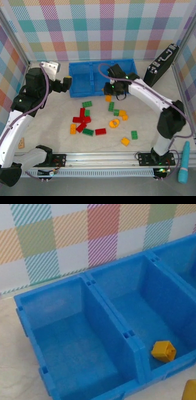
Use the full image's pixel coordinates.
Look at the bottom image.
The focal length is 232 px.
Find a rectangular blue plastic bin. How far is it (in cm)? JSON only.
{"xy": [133, 343], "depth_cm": 36.5}
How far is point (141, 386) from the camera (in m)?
0.381
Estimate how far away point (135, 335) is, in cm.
37.4
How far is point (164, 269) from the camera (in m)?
0.466
